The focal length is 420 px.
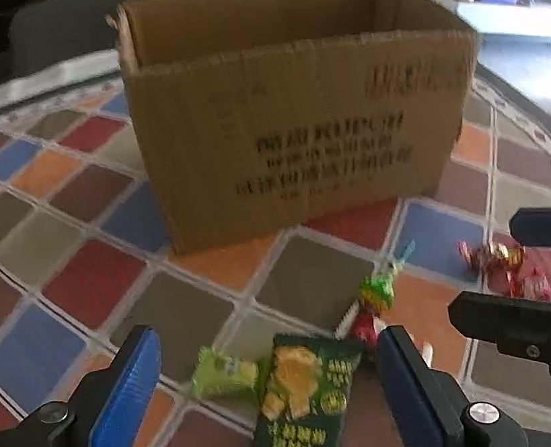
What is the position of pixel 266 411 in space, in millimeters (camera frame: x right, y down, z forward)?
(-5, 100, 205)

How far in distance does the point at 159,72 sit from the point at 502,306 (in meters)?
0.184

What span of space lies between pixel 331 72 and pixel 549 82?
261.9 centimetres

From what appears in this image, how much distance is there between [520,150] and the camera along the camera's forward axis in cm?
38.4

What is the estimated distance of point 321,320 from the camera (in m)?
0.262

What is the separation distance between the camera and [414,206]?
1.086 ft

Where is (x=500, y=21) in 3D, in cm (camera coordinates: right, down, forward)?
(138.8, -124.7, 205.7)

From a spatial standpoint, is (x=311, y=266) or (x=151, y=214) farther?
(x=151, y=214)

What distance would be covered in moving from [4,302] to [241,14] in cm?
30.6

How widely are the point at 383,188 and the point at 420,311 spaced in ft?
0.334

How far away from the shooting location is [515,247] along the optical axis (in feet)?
0.968

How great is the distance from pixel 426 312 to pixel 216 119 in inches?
7.17

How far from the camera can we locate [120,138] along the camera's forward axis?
419 millimetres

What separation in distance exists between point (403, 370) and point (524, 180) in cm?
34.3

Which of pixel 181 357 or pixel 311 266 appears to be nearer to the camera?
pixel 181 357

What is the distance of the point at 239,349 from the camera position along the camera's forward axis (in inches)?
9.81

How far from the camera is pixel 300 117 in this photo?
0.240 m

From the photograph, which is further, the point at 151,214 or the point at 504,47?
the point at 504,47

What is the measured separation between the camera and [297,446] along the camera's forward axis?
0.629ft

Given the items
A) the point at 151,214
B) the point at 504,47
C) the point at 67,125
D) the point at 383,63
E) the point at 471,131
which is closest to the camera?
the point at 383,63

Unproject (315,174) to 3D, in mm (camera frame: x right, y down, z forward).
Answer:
(27, -33, 279)

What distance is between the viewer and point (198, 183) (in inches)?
9.98

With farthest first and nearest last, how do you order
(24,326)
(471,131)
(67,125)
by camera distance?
1. (67,125)
2. (471,131)
3. (24,326)
